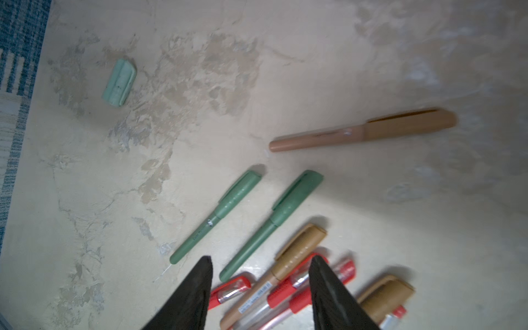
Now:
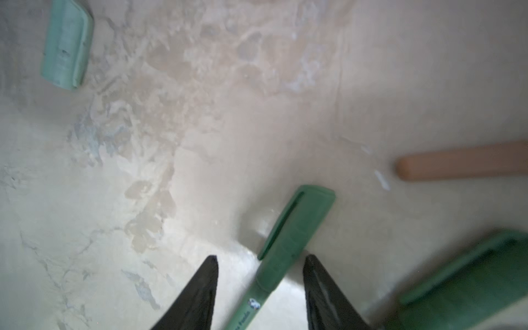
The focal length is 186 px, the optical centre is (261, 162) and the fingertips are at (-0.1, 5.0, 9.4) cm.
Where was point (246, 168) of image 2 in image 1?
[210, 150]
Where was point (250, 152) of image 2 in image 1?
[212, 142]
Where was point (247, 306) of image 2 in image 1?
[206, 224]
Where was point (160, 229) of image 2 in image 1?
[160, 187]
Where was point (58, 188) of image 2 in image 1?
[95, 167]
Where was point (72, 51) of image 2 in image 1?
[123, 87]
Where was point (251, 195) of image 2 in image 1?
[211, 164]
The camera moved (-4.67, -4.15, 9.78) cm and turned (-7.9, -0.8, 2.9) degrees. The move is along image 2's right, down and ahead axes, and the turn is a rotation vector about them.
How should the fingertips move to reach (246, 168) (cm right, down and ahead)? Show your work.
Same point in image 1: (210, 150)
Lens distortion: small
Without the rotation = (210, 150) rotated by (7.9, 0.8, -2.9) degrees = (211, 127)
Parallax in y = 127 − 168 = -41 px
Pixels from centre = 127 − 162 = -35 px
Depth = (focal length × move down − pixels from centre × move ahead) / parallax = (186 × (-4.15) − (-35) × 9.78) / (-41) = (-771.9 − (-342.3)) / (-41) = -429.6 / (-41) = 10.5 cm
Right of the camera = (x − centre x) × depth / focal length = (246 − 261) × 10.5 / 186 = -0.8 cm
Down from the camera = (y − centre y) × depth / focal length = (168 − 162) × 10.5 / 186 = 0.3 cm
Offset = (right, down, depth) − fingertips = (-0.8, 0.3, 10.5) − (-0.1, 5.0, 9.4) = (-0.7, -4.7, 1.1) cm
Is that point where the fingertips would close? no
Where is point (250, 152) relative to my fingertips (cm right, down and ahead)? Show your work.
Same point in image 1: (212, 142)
Lens distortion: small
Without the rotation = (212, 142) rotated by (7.9, 0.8, -2.9) degrees = (212, 118)
Parallax in x = 212 − 250 = -38 px
Pixels from centre = 212 − 261 = -49 px
Depth = (focal length × move right − pixels from centre × move ahead) / parallax = (186 × (-4.67) − (-49) × 9.78) / (-38) = (-868.62 − (-479.22)) / (-38) = -389.4 / (-38) = 10.2 cm
Right of the camera = (x − centre x) × depth / focal length = (250 − 261) × 10.2 / 186 = -0.6 cm
Down from the camera = (y − centre y) × depth / focal length = (152 − 162) × 10.2 / 186 = -0.5 cm
Offset = (right, down, depth) − fingertips = (-0.6, -0.5, 10.2) − (-0.1, 5.0, 9.4) = (-0.5, -5.5, 0.8) cm
Is that point where the fingertips would close? no
